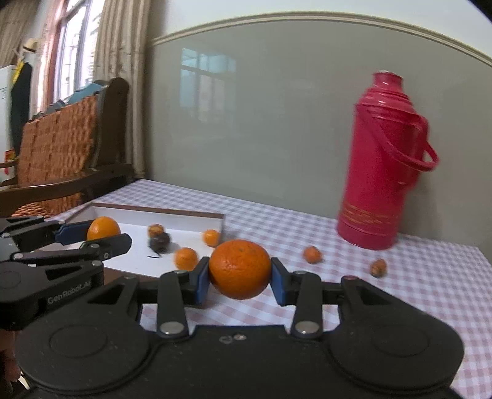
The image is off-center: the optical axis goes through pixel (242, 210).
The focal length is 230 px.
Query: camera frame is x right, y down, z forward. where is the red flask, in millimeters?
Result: (227, -94, 285)
